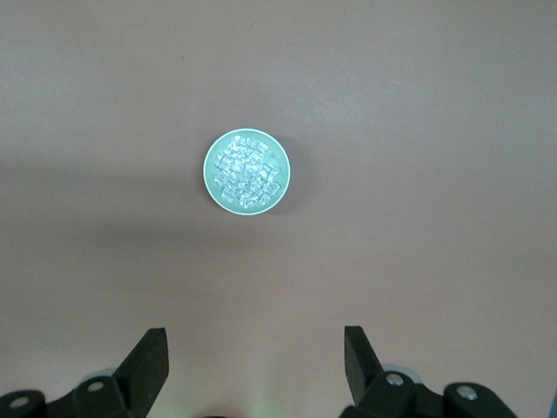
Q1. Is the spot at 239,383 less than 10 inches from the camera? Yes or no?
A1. no

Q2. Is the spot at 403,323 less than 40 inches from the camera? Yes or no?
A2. yes

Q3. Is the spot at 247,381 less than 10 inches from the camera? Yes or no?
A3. no

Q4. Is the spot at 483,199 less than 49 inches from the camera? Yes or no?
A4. yes

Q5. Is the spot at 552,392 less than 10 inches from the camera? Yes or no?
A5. no

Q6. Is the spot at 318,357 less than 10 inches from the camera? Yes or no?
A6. no

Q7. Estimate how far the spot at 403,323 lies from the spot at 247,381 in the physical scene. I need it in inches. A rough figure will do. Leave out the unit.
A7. 13

